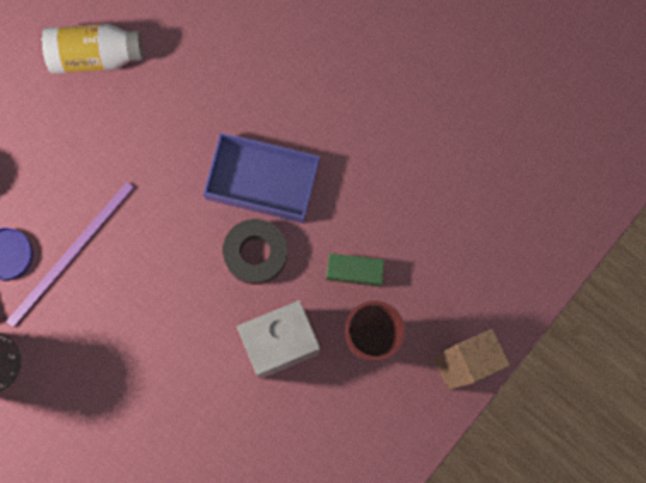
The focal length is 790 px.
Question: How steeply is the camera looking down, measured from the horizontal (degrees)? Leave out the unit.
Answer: 76

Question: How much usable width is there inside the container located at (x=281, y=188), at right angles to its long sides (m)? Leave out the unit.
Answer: 0.065

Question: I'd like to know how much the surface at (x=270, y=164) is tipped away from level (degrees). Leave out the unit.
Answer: 1

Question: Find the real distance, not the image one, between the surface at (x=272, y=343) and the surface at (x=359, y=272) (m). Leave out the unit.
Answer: 0.123

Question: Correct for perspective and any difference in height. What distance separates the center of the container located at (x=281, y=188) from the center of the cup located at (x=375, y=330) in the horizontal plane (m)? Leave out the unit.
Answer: 0.206

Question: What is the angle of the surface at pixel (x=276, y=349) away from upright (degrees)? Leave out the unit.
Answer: 90

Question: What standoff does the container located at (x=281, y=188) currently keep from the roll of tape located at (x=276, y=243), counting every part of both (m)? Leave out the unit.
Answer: 0.011

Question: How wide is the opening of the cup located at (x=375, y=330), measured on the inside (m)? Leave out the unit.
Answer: 0.049

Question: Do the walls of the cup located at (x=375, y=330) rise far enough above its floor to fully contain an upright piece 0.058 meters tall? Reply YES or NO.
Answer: YES.

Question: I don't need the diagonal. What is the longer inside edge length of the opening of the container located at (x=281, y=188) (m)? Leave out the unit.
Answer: 0.104

